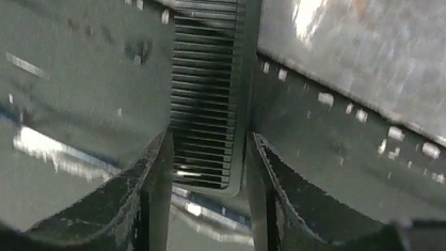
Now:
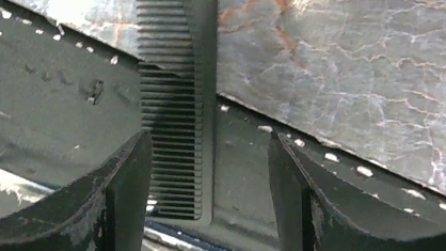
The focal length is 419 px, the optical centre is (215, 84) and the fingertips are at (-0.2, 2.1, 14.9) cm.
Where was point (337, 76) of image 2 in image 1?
[409, 42]
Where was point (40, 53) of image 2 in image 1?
[85, 8]
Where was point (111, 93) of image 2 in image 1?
[159, 54]
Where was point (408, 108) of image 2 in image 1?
out of view
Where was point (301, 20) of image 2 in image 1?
out of view
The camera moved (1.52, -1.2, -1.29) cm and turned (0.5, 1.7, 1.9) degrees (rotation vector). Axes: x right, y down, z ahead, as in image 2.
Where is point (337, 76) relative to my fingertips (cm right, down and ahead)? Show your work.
Match in image 1: (409, 42)
Lens distortion: small
Without the rotation = (409, 42) rotated by (-0.5, -1.7, -1.9) degrees = (393, 40)
Shift in x = 393 − 337 = 56 px
Pixels from centre = 393 − 215 = 178 px
Depth = (focal length × move right − pixels from centre × move ahead) / shift = (419 × 1.52 − 178 × (-1.29)) / 56 = (636.88 − (-229.62)) / 56 = 866.5 / 56 = 15.5 cm
Right of the camera = (x − centre x) × depth / focal length = (337 − 215) × 15.5 / 419 = 4.5 cm
Down from the camera = (y − centre y) × depth / focal length = (76 − 84) × 15.5 / 419 = -0.3 cm
From the fingertips = (right, down, depth) − fingertips = (4.5, -0.3, 15.5) − (-0.2, 2.1, 14.9) = (4.7, -2.4, 0.6) cm
Would the fingertips close on that exact spot? no
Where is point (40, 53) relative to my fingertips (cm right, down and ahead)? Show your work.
Match in image 1: (85, 8)
Lens distortion: small
Without the rotation = (85, 8) rotated by (-0.5, -1.7, -1.9) degrees = (69, 16)
Shift in y = 16 − 53 = -37 px
Pixels from centre = 16 − 84 = -68 px
Depth = (focal length × move down − pixels from centre × move ahead) / shift = (419 × (-1.2) − (-68) × (-1.29)) / (-37) = (-502.8 − 87.72) / (-37) = -590.52 / (-37) = 16.0 cm
Right of the camera = (x − centre x) × depth / focal length = (40 − 215) × 16.0 / 419 = -6.7 cm
Down from the camera = (y − centre y) × depth / focal length = (53 − 84) × 16.0 / 419 = -1.2 cm
From the fingertips = (right, down, depth) − fingertips = (-6.7, -1.2, 16.0) − (-0.2, 2.1, 14.9) = (-6.5, -3.3, 1.1) cm
Would the fingertips close on that exact spot? no
